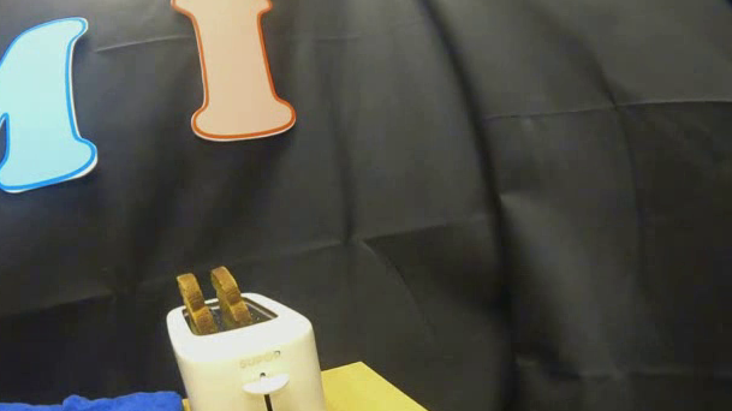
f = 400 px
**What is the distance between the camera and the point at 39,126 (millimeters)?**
Approximately 365 mm

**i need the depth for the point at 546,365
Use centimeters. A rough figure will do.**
Approximately 44 cm

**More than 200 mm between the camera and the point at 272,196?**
Yep

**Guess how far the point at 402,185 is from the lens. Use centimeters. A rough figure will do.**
Approximately 59 cm

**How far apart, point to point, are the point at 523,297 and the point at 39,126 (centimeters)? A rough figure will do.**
Approximately 71 cm

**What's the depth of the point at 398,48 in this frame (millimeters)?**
Approximately 617 mm

